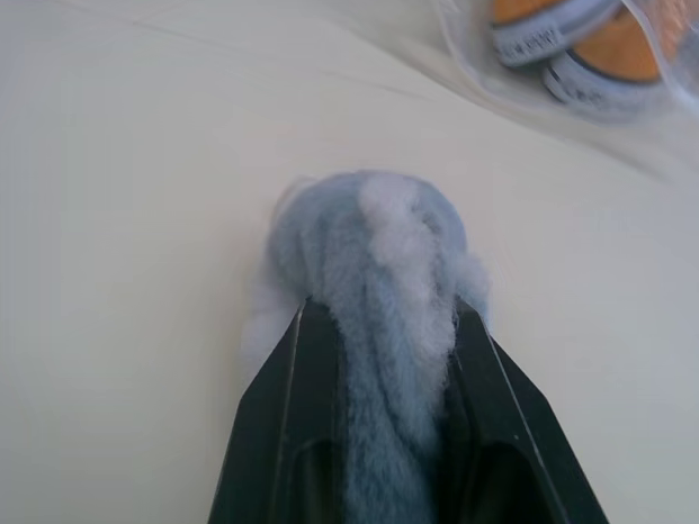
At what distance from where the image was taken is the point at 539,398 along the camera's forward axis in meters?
0.061

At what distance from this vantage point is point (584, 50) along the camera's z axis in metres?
0.288

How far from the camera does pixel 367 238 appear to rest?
76 millimetres

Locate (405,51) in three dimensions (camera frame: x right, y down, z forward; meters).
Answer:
(0.042, -0.157, 0.331)

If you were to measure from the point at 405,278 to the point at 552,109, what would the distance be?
29.1cm

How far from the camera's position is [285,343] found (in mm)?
67

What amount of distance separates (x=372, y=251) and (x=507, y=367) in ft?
0.090

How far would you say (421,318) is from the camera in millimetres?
68

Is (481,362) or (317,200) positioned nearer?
(481,362)

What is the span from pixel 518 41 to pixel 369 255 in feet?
0.952

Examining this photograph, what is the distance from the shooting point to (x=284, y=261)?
87mm

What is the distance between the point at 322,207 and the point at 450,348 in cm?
3.6

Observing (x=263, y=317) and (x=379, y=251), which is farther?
(x=263, y=317)

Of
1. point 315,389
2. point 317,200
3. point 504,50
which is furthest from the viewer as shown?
point 504,50

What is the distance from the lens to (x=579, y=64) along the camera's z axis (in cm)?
29.1

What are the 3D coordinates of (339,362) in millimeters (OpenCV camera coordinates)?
(-1, 15, 64)

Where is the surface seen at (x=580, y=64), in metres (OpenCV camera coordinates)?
(0.151, -0.130, 0.291)

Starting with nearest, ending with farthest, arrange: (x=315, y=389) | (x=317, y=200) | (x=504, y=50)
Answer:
(x=315, y=389), (x=317, y=200), (x=504, y=50)

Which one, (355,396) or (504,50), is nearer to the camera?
(355,396)

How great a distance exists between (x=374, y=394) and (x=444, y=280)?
0.021 meters

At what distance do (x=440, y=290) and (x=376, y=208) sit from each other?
0.064 feet

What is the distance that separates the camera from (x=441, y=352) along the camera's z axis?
0.218 feet

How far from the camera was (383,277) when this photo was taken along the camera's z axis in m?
0.071
